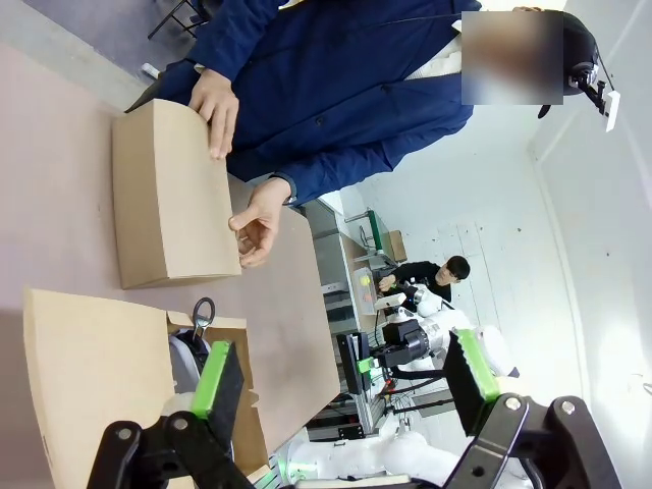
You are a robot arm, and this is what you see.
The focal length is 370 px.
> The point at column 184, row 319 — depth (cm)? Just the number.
42.0
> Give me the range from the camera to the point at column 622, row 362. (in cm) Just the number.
216.9
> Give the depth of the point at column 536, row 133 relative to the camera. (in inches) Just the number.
134.3
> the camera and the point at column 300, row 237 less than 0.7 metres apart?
Nope
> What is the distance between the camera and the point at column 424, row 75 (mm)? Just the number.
612
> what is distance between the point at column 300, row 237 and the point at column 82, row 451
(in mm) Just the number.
953
